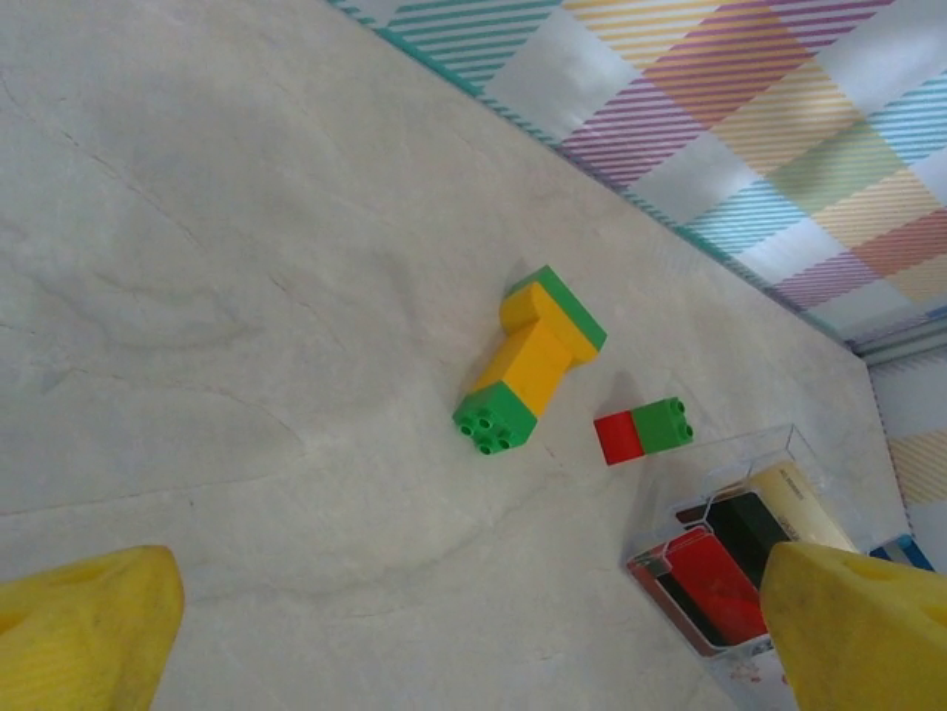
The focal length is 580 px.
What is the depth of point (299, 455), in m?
0.27
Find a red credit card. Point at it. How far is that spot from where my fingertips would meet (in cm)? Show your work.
Where the fingertips would meet: at (470, 577), depth ≈ 9.3 cm
Red credit card: at (708, 573), depth ≈ 35.6 cm
Ahead = object depth - fingertip depth = 35.6 - 9.3 = 26.3 cm
Right of the fingertips ≈ 14.9 cm
Down from the fingertips ≈ 9.8 cm
Straight-line distance = √(ahead² + right² + down²) = √(26.3² + 14.9² + 9.8²) = 31.8 cm
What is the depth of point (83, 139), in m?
0.25
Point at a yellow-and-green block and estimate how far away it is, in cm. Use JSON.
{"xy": [554, 336], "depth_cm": 35.3}
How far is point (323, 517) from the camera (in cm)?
26.3
